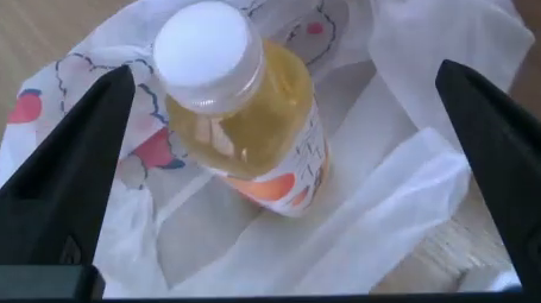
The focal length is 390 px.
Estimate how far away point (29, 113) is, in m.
0.218
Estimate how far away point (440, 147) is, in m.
0.203
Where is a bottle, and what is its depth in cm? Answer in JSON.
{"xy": [243, 109], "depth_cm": 14.3}
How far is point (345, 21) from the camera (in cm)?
30.2
